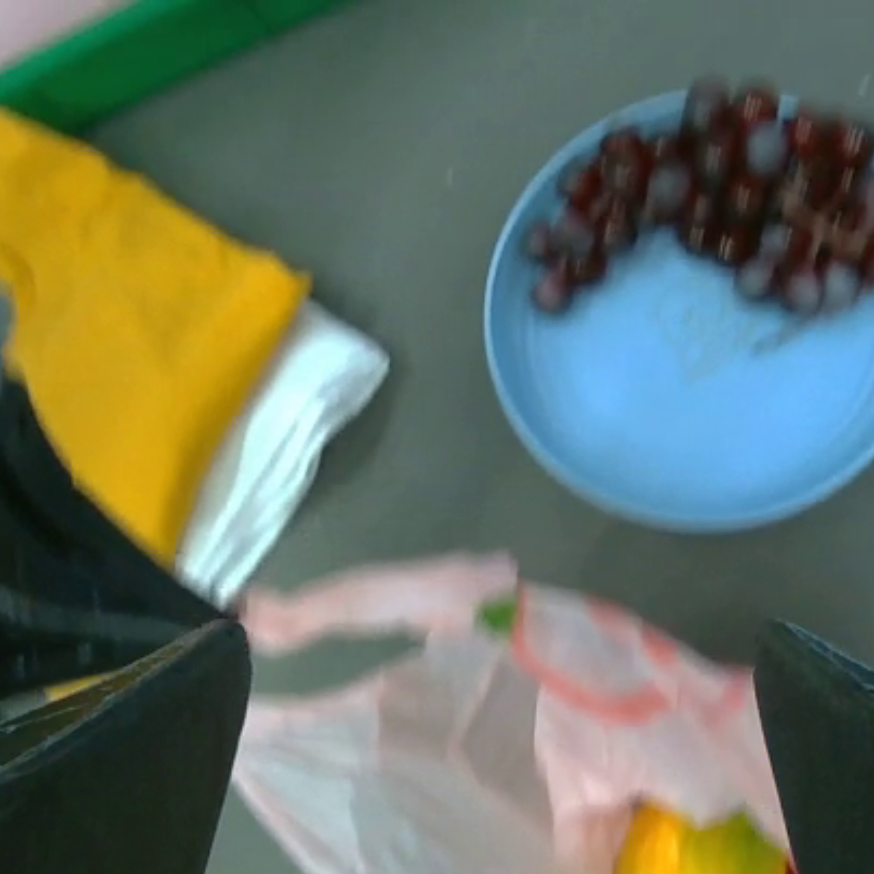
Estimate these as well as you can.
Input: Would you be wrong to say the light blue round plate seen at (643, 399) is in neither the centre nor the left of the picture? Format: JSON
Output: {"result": "no"}
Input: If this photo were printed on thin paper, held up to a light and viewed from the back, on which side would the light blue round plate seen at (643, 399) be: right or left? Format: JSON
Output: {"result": "left"}
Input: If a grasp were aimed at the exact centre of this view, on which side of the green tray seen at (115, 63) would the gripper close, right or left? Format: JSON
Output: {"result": "right"}
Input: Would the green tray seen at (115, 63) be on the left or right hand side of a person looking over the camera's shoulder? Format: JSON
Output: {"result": "left"}
